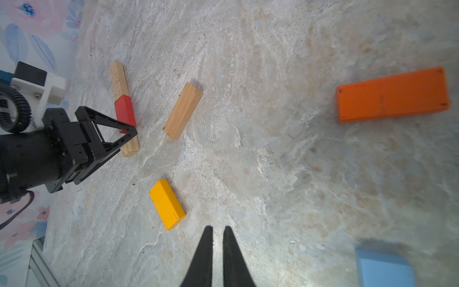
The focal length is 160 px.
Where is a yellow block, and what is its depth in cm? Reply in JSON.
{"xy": [167, 203], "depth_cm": 22.4}
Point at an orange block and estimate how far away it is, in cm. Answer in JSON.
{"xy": [392, 95], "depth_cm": 12.7}
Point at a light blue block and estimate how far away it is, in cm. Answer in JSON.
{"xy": [385, 268], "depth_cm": 12.1}
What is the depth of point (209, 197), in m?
0.21
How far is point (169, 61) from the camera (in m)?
0.27
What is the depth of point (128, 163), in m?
0.29
